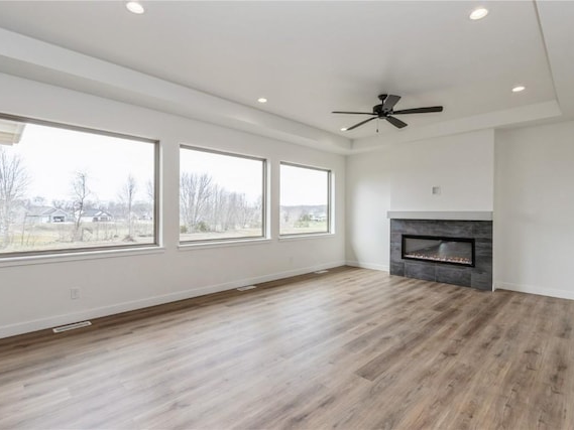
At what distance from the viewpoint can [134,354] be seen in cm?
281

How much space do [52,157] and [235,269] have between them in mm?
2879

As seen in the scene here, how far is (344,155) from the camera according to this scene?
24.0 feet

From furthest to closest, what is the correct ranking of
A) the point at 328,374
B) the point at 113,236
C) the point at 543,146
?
the point at 543,146
the point at 113,236
the point at 328,374

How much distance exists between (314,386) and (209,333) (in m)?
1.41

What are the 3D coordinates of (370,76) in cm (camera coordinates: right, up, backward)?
(97, 162, -361)

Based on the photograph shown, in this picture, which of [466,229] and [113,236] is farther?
[466,229]

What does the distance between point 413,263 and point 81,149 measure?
5.65 m

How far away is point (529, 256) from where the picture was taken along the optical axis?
5.01 metres

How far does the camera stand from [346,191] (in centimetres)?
743

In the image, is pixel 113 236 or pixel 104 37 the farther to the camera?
pixel 113 236

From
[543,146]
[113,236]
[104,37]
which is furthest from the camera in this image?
[543,146]

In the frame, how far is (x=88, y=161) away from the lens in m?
3.88

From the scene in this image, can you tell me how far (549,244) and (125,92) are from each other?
6380 millimetres

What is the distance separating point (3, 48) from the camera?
2.81m

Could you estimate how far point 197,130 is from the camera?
4.72m

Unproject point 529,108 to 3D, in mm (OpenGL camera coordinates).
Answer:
(3597, 1587, -4561)

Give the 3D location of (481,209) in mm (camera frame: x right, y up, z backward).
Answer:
(3261, 84, -5158)

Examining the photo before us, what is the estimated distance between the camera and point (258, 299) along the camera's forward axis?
4.53 meters

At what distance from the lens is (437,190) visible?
570 centimetres

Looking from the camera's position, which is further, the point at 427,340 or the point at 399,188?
the point at 399,188

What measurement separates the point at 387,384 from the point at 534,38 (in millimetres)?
3247

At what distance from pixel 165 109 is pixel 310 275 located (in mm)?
3905
